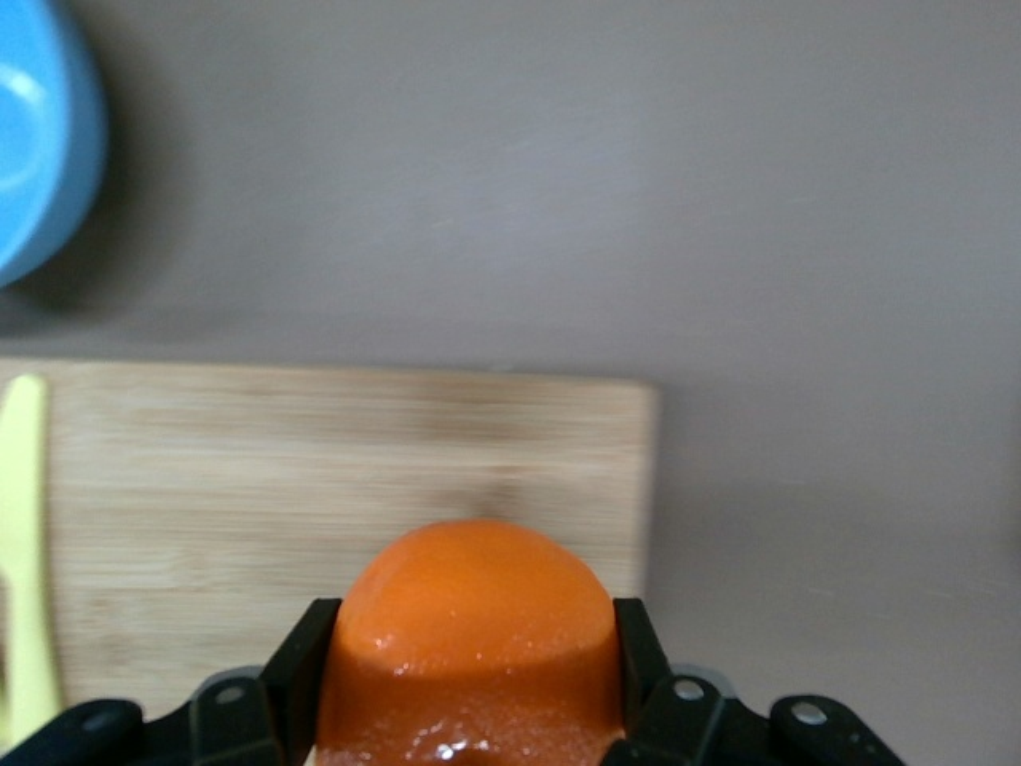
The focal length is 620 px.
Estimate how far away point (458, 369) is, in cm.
24.9
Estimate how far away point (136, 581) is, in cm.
24.0
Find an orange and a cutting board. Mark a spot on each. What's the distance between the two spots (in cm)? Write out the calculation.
Orange: pixel (473, 650), depth ~ 12.3 cm
Cutting board: pixel (220, 495), depth ~ 23.7 cm
Gap across the image ~ 10.6 cm
Depth gap = 23.7 - 12.3 = 11.4 cm
Straight-line distance = sqrt(gap across the image**2 + depth gap**2) = sqrt(10.6**2 + 11.4**2) = 15.6 cm
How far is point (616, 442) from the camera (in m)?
0.243
